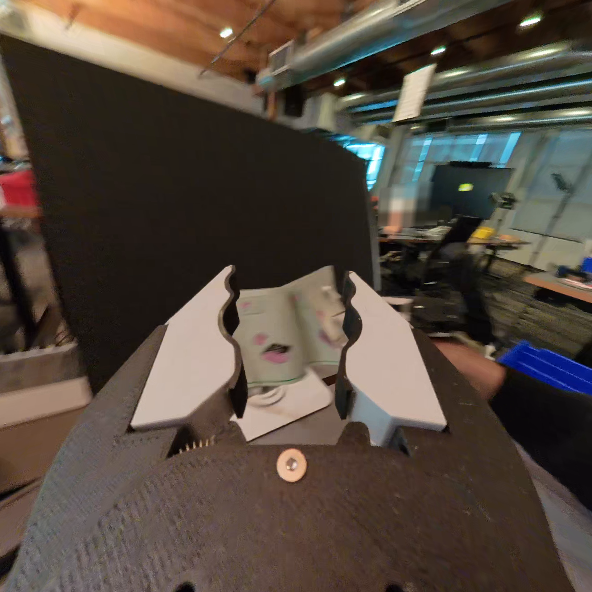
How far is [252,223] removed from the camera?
0.921 ft

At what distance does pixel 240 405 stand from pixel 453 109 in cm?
680.2

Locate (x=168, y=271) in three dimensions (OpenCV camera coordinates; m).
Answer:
(-0.115, -0.022, 0.225)

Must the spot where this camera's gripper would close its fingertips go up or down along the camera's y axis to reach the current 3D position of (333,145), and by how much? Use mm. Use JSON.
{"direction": "up", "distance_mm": 209}

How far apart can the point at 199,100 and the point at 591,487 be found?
21.52 inches

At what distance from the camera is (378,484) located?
4.7cm

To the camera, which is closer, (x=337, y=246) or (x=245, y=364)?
(x=245, y=364)

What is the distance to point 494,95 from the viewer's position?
4246 mm

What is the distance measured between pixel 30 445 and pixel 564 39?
6.158 meters

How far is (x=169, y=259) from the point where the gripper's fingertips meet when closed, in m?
0.137

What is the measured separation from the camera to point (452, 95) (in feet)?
14.651

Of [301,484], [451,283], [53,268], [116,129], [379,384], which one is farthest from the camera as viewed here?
[451,283]

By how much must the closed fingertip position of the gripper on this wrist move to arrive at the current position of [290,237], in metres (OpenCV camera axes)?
(-0.007, -0.061, 0.166)

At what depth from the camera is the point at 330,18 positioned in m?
3.621

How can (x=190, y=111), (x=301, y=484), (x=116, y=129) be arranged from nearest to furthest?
(x=301, y=484) < (x=116, y=129) < (x=190, y=111)

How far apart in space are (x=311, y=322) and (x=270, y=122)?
0.251 m

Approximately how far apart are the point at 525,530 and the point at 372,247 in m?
0.446

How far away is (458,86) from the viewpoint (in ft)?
13.736

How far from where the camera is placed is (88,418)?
2.44 inches

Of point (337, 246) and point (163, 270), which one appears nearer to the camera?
point (163, 270)

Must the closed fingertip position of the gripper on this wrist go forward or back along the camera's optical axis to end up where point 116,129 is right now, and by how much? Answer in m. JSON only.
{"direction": "forward", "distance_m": 0.045}

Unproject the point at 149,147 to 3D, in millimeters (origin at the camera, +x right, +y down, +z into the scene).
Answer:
(-126, -127, 213)

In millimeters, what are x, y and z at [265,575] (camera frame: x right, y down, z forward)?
(-5, 42, 38)

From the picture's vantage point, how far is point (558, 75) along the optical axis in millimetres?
3392

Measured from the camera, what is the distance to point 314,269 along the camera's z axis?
0.351m

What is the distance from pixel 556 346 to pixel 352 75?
18.137ft

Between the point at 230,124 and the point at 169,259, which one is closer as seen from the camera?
the point at 169,259
